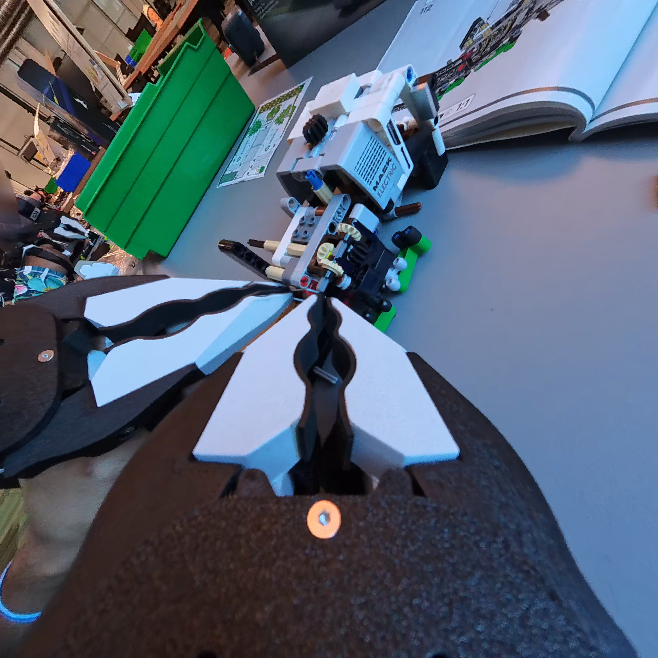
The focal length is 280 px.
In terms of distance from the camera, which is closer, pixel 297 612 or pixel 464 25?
pixel 297 612

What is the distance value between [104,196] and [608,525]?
0.487 m

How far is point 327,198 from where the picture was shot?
0.474 ft

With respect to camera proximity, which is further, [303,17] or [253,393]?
[303,17]

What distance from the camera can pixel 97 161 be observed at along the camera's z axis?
6.724ft

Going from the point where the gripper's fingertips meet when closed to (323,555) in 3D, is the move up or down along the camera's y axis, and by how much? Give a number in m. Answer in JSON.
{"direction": "down", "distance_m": 0.052}

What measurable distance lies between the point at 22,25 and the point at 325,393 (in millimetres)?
8278

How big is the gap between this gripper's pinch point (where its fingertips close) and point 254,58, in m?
0.609

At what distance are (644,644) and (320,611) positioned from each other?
0.340 ft

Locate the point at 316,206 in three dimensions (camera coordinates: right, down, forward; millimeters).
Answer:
(-7, -70, 157)

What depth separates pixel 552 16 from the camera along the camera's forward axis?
0.138m

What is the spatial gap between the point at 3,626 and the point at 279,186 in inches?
14.05

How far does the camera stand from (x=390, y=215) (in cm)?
17.6

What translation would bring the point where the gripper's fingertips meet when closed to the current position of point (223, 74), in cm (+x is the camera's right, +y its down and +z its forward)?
(-14.0, -32.6, 21.8)

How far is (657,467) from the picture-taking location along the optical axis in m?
0.084

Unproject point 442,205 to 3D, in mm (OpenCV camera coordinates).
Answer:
(67, -73, 163)

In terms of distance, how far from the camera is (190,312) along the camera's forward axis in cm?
15.0

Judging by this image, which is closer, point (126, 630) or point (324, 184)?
point (126, 630)

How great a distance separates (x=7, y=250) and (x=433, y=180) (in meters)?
1.039

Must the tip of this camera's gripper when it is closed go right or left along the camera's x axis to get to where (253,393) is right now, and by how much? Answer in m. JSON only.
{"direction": "left", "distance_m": 0.021}

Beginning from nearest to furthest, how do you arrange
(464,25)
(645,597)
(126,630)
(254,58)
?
(126,630), (645,597), (464,25), (254,58)

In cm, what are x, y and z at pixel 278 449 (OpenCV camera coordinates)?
(-1.2, 2.9, 6.7)

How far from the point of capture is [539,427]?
10.4 cm

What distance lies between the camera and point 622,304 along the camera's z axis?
102mm

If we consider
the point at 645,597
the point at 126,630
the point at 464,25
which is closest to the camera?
the point at 126,630

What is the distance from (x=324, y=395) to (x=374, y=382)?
85 mm

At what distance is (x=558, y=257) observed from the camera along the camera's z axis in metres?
0.119
